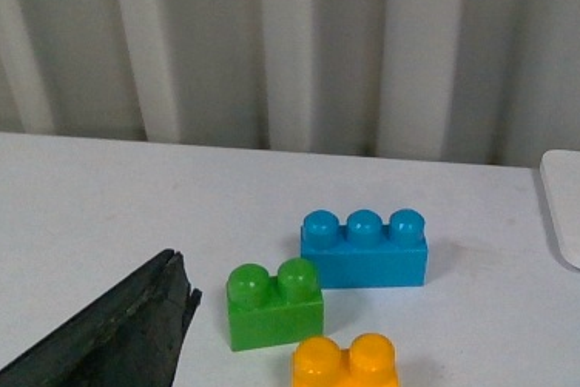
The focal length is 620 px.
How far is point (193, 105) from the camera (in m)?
0.684
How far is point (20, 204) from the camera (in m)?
0.562
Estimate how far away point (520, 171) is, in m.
0.658
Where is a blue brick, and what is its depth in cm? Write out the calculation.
Pixel: (364, 253)
Endpoints: (301, 249), (426, 249)
Apparent size = 426 - 301 = 125 px
Real size ≈ 9.5 cm
Distance = focal length × real size / apparent size = 620 × 9.5 / 125 = 47.1 cm
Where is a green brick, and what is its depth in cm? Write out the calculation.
Pixel: (275, 310)
Endpoints: (227, 309), (321, 298)
Apparent size = √((321 - 227)² + (309 - 298)²) = 95 px
Real size ≈ 6.3 cm
Distance = focal length × real size / apparent size = 620 × 6.3 / 95 = 41.1 cm
